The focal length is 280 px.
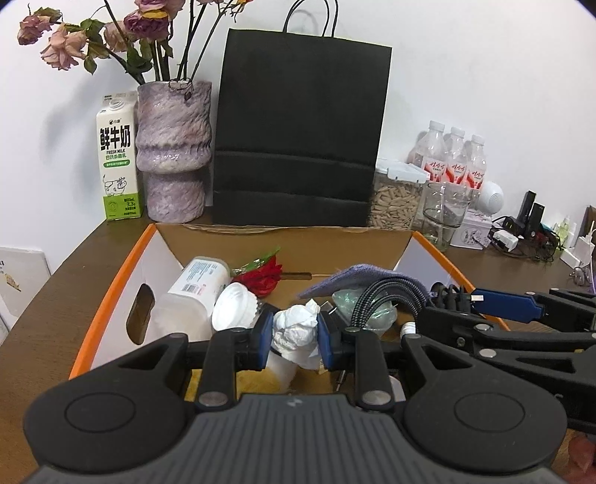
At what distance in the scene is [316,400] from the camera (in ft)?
0.195

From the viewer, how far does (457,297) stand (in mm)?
155

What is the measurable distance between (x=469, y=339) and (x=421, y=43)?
1.899 ft

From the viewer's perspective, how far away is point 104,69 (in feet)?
1.251

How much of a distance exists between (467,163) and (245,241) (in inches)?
19.91

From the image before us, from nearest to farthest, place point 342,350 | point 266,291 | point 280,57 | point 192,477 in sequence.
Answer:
1. point 192,477
2. point 342,350
3. point 266,291
4. point 280,57

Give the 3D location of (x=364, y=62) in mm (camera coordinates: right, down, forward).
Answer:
(102, -280, 340)

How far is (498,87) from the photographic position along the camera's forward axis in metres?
0.448

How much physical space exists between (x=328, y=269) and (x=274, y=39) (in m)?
0.348

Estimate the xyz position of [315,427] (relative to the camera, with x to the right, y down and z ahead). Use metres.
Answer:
(0.004, 0.037, 0.050)

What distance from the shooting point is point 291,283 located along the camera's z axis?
339 millimetres

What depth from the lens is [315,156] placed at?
0.417m

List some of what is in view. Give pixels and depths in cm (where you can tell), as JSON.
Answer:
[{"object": "translucent plastic bottle", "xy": [194, 294], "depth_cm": 20.4}, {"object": "braided dark cable", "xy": [387, 298]}, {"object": "folded purple cloth", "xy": [358, 276], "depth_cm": 22.0}, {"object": "cardboard box", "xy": [112, 298], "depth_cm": 17.8}, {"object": "ribbed white cap", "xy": [235, 311], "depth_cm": 20.2}, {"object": "crumpled white paper ball", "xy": [296, 331], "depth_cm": 13.6}]

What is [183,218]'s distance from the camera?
0.452m

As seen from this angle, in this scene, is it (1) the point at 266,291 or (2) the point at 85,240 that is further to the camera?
(2) the point at 85,240

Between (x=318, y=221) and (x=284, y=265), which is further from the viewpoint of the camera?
(x=318, y=221)

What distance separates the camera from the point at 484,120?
49.4 centimetres

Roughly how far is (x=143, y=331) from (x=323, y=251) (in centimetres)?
22.3
